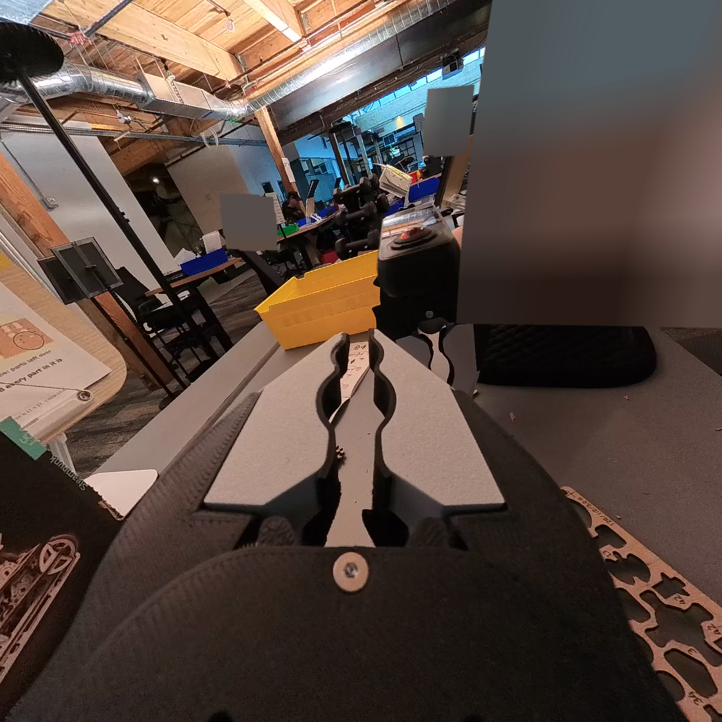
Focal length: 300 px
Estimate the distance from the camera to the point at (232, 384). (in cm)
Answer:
57.3 centimetres
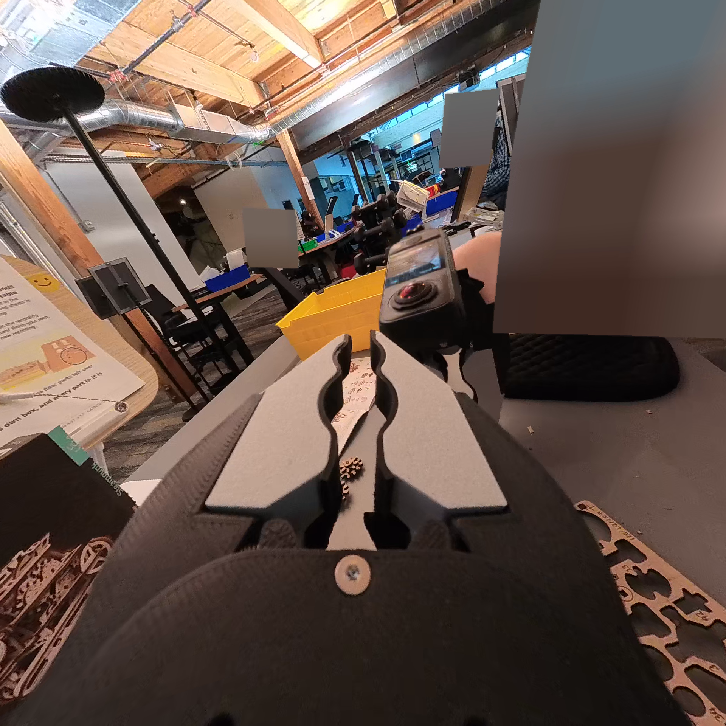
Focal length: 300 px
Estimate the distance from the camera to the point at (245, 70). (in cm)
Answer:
478.8 centimetres
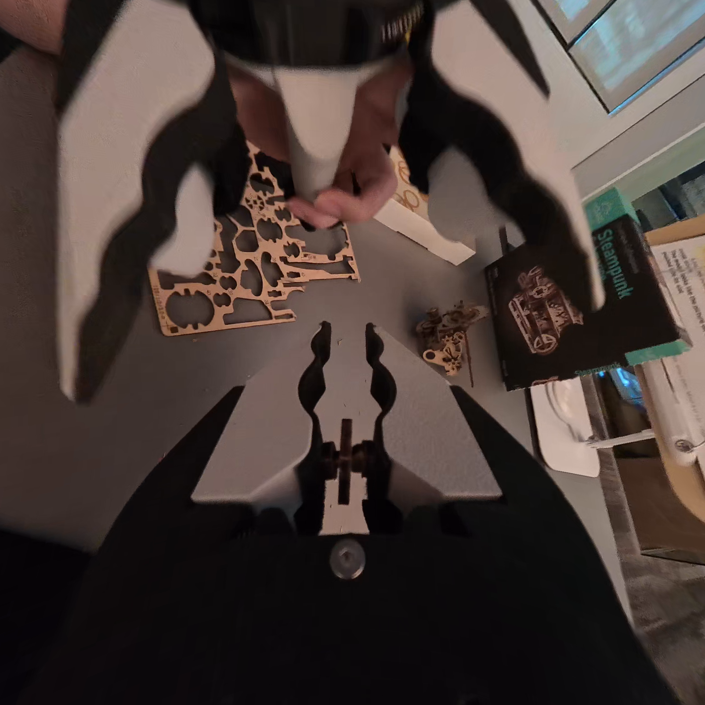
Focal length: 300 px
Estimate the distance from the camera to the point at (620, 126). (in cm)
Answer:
246.2 centimetres
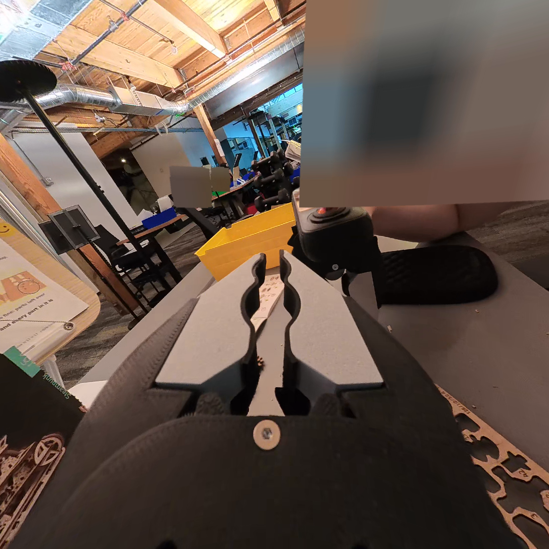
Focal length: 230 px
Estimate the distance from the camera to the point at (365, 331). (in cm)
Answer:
8.0 centimetres
